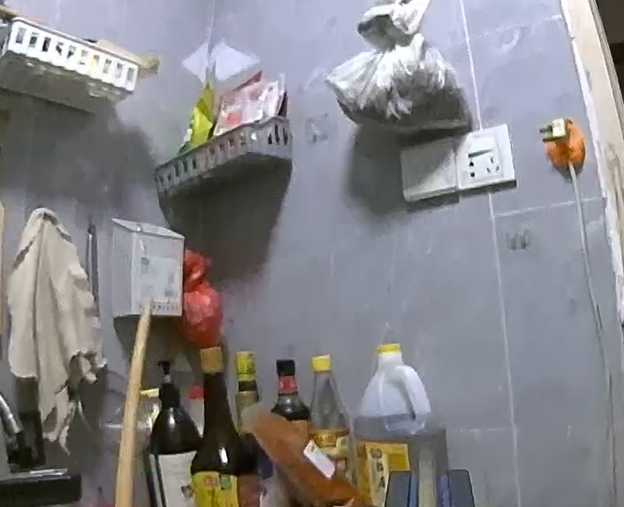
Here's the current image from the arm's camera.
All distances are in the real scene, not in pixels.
* **the point at (440, 285)–the point at (71, 368) distance:** 55.6 cm
* **the point at (284, 97)–the point at (321, 231) distance:** 27.6 cm
* **the point at (442, 237)–the point at (56, 318) distance:** 58.1 cm
* **the point at (284, 97) range from camera:** 98.2 cm
